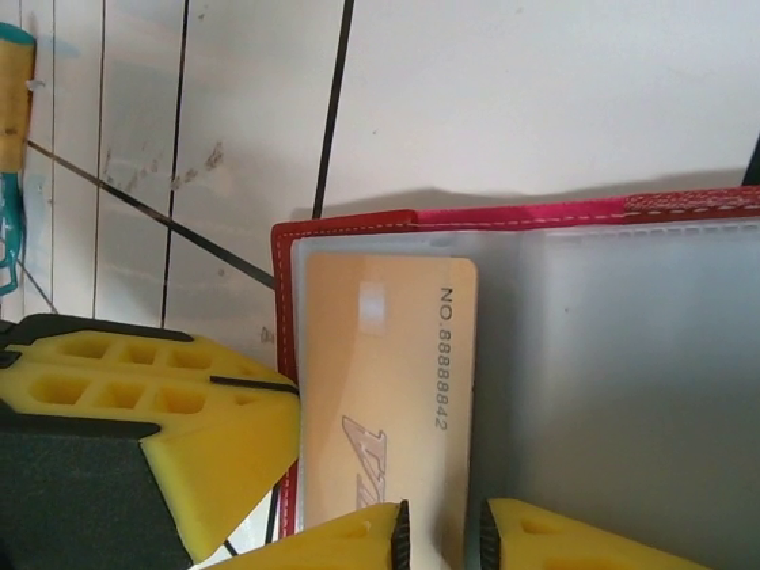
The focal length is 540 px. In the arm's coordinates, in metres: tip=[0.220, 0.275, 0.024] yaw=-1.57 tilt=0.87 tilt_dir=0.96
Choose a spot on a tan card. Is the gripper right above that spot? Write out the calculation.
Tan card: at (390, 319)
Where the gripper would land: (460, 523)
Offset right in the picture ≈ -0.016 m
Offset up in the picture ≈ 0.036 m
Picture right, in the arm's axes = (cos(yaw), sin(yaw)) = (cos(-1.57), sin(-1.57)) = (0.001, -1.000)
Picture up, in the arm's axes = (-sin(yaw), cos(yaw)) = (1.000, 0.001)
Move = offset right × picture right + offset up × picture up = -0.016 × (0.001, -1.000) + 0.036 × (1.000, 0.001) = (0.036, 0.016) m
Goal = tip + move = (0.220, 0.275) + (0.036, 0.016) = (0.256, 0.291) m
Distance to move = √(0.036² + 0.016²) = 0.039 m
Lined up (within 0.02 m)? 0.039 ≥ 0.02, so no
